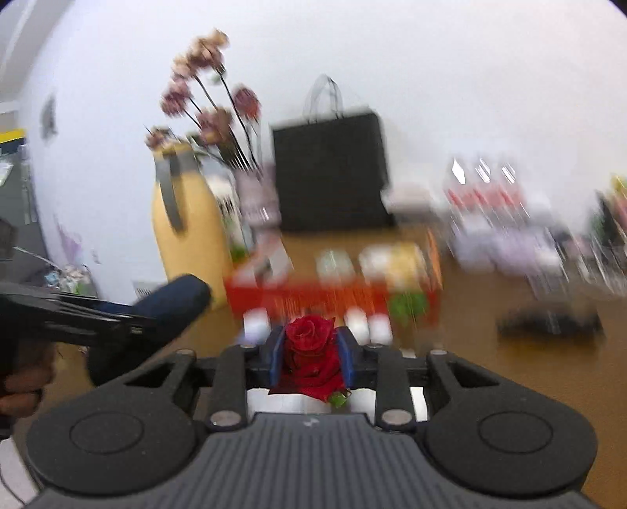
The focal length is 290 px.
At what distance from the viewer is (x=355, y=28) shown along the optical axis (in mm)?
524

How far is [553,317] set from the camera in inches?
10.54

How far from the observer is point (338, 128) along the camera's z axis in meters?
0.548

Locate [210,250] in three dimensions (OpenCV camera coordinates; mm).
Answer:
(-186, -22, 500)

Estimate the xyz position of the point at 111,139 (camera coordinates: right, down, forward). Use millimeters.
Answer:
(-872, -526, 949)

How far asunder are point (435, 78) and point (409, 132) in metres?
0.148

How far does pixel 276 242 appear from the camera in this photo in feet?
2.019

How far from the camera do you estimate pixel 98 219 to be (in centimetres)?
118.8

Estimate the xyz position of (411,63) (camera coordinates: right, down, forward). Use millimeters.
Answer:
(218, -449, 520)

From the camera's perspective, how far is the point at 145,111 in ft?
2.718

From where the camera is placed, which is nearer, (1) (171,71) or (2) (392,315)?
(2) (392,315)

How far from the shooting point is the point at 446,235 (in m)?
0.557

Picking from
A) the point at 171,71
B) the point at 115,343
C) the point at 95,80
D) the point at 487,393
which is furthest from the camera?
the point at 95,80

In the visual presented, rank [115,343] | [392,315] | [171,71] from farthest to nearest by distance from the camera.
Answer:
[171,71] → [392,315] → [115,343]

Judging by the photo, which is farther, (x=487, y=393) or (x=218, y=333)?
(x=218, y=333)

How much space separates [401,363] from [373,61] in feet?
2.254

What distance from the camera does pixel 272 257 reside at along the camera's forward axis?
0.592m

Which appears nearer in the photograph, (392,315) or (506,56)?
(392,315)

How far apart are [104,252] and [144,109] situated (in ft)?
2.723

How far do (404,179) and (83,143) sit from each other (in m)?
1.498

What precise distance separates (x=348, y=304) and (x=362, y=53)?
0.570 metres

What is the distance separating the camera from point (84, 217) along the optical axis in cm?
124.9

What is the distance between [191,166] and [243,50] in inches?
17.64
